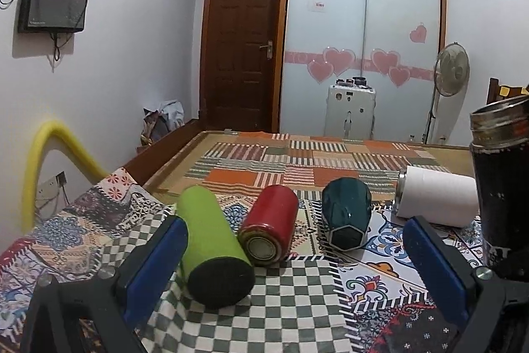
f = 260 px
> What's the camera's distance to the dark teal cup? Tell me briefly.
32.3 cm or so.
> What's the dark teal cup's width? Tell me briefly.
It's about 6.3 cm across.
